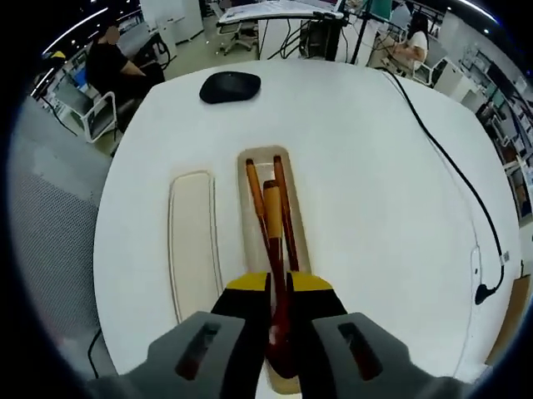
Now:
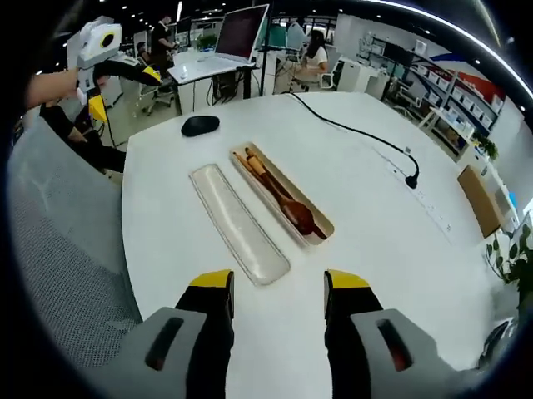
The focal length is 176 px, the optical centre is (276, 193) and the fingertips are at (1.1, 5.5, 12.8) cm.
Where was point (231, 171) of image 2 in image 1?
[229, 193]
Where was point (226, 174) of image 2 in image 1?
[219, 195]
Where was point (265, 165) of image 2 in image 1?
[290, 209]
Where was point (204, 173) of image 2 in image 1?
[190, 182]
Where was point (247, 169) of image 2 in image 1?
[254, 206]
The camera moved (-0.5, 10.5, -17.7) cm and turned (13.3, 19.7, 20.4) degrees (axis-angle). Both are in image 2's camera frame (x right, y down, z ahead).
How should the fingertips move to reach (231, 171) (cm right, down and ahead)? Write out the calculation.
In image 1: (229, 193)
Lens distortion: small
Without the rotation = (229, 193) rotated by (-13.3, -19.7, -20.4) degrees = (164, 271)
Parallax in y = 271 − 171 = 100 px
Pixels from centre = 271 − 193 = 78 px
Depth = (focal length × move down − pixels from centre × move ahead) ÷ parallax = (176 × 10.5 − 78 × (-17.7)) ÷ 100 = (1848 − (-1380.6)) ÷ 100 = 3228.6 ÷ 100 = 32.3 cm
Right of the camera = (x − centre x) × depth ÷ focal length = (231 − 276) × 32.3 ÷ 176 = -8.3 cm
Down from the camera = (y − centre y) × depth ÷ focal length = (171 − 193) × 32.3 ÷ 176 = -4.0 cm
From the fingertips = (right, down, depth) − fingertips = (-8.3, -4.0, 32.3) − (1.1, 5.5, 12.8) = (-9.4, -9.5, 19.5) cm
Would closing now pinch that exact spot? no
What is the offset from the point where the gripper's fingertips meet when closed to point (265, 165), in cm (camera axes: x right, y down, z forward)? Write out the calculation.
In image 1: (290, 209)
Lens distortion: small
Without the rotation = (290, 209) rotated by (-13.3, -19.7, -20.4) degrees = (242, 257)
Parallax in y = 257 − 165 = 92 px
Pixels from centre = 257 − 193 = 64 px
Depth = (focal length × move down − pixels from centre × move ahead) ÷ parallax = (176 × 10.5 − 64 × (-17.7)) ÷ 92 = (1848 − (-1132.8)) ÷ 92 = 2980.8 ÷ 92 = 32.4 cm
Right of the camera = (x − centre x) × depth ÷ focal length = (265 − 276) × 32.4 ÷ 176 = -2.0 cm
Down from the camera = (y − centre y) × depth ÷ focal length = (165 − 193) × 32.4 ÷ 176 = -5.2 cm
From the fingertips = (right, down, depth) − fingertips = (-2.0, -5.2, 32.4) − (1.1, 5.5, 12.8) = (-3.1, -10.7, 19.6) cm
Would closing now pinch that exact spot? no
